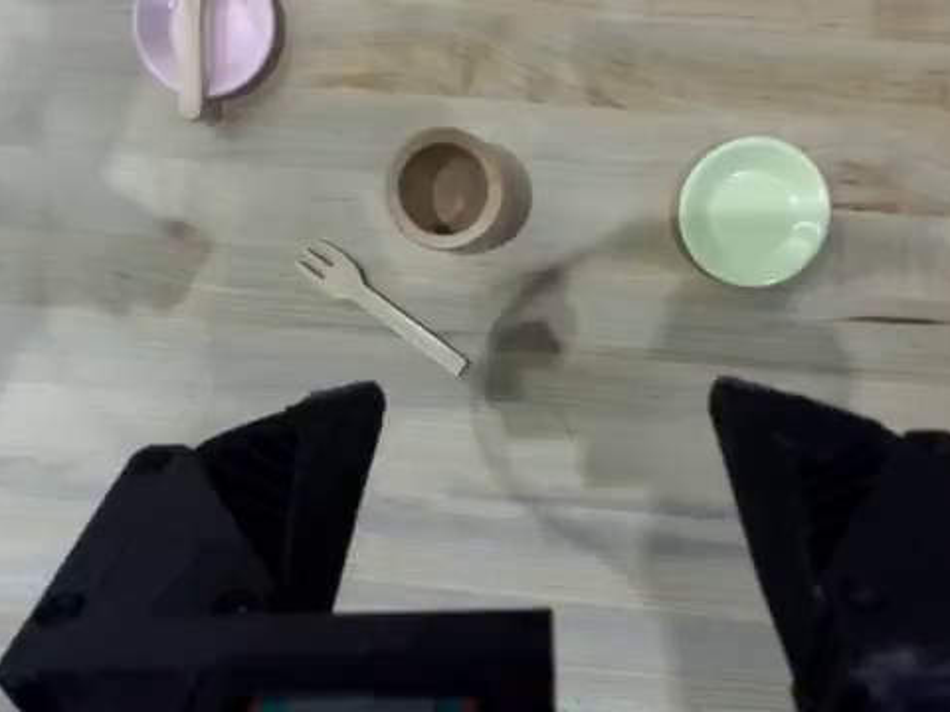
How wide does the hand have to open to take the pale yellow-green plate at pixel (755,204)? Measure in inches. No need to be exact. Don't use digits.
Three inches.
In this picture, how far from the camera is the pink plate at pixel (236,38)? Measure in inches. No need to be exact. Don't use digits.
Sixteen inches.
